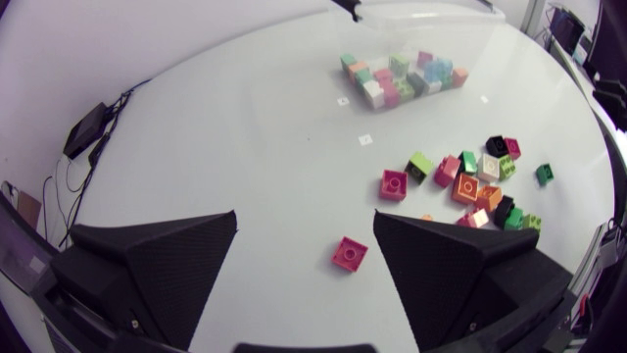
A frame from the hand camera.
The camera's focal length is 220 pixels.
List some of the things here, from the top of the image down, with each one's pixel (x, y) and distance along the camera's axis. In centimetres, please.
1. clear plastic bin: [397, 53], 23.2 cm
2. pink toy block: [423, 57], 24.7 cm
3. lime green toy block: [347, 60], 35.1 cm
4. lime green toy block: [399, 65], 25.3 cm
5. pink toy block: [384, 75], 26.9 cm
6. pink toy block: [459, 75], 30.9 cm
7. lime green toy block: [406, 91], 31.0 cm
8. pink toy block: [391, 93], 30.6 cm
9. lime green toy block: [468, 165], 23.8 cm
10. lime green toy block: [417, 167], 25.1 cm
11. pink toy block: [445, 175], 24.3 cm
12. pink toy block: [393, 185], 26.9 cm
13. orange toy block: [465, 188], 24.2 cm
14. orange toy block: [489, 197], 20.8 cm
15. pink toy block: [349, 255], 23.3 cm

